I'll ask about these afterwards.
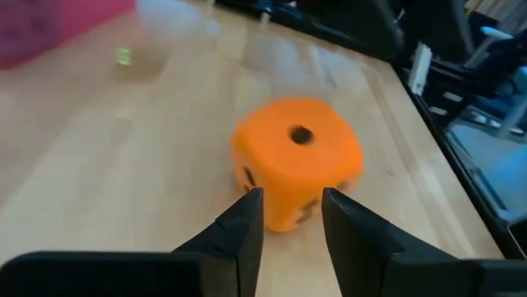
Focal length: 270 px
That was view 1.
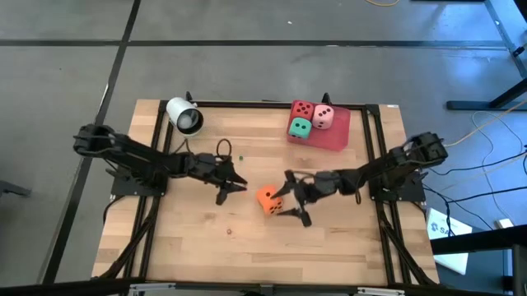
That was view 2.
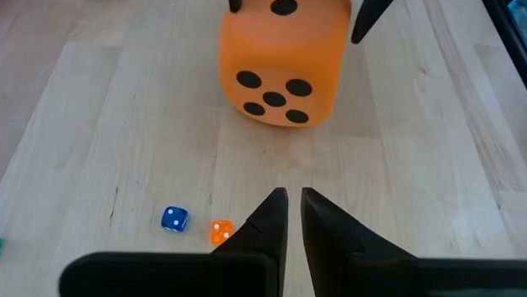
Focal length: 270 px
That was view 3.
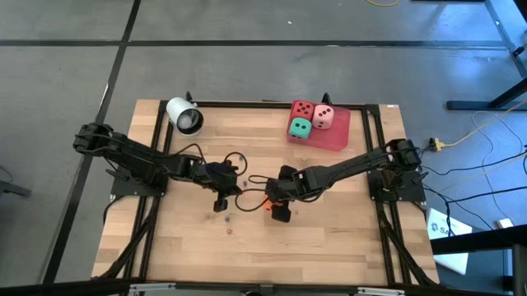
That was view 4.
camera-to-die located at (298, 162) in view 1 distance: 187 mm
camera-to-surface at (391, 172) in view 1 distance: 335 mm
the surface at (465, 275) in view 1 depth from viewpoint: 38 mm
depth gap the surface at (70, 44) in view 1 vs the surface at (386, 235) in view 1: 248 mm
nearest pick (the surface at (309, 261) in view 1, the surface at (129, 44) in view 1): the surface at (309, 261) in view 1
